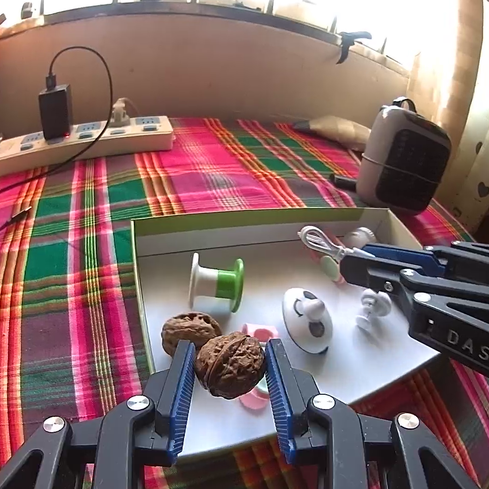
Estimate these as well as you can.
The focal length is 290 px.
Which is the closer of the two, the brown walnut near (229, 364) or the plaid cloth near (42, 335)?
The brown walnut, it seems.

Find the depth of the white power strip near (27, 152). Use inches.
It's roughly 10 inches from the lens.

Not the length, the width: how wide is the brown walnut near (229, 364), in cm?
About 3 centimetres across.

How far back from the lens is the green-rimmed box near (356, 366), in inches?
7 inches.

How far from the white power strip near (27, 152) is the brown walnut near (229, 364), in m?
0.34 metres or so.

